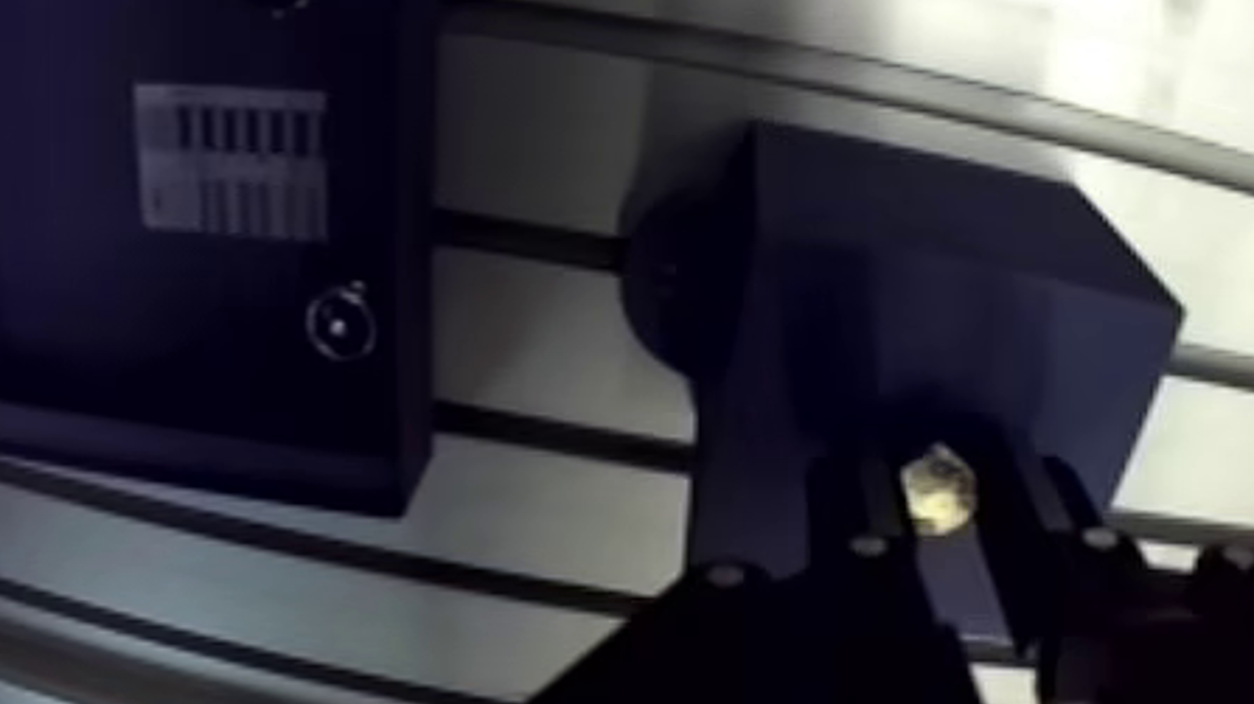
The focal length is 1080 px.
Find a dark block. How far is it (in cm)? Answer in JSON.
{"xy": [941, 298], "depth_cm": 17.0}
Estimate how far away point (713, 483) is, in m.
0.18
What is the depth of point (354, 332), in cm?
23.1
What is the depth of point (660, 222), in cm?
23.1
